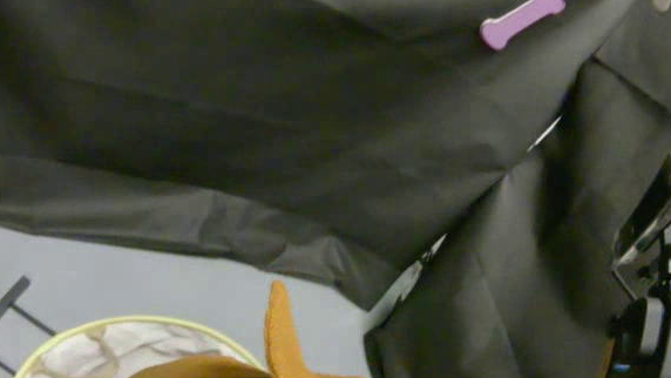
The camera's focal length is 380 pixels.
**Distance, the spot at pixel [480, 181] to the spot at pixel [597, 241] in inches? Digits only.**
13.6

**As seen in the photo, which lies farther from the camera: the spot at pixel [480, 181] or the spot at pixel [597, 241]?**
spot at pixel [480, 181]

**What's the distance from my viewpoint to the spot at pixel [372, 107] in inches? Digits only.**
28.6

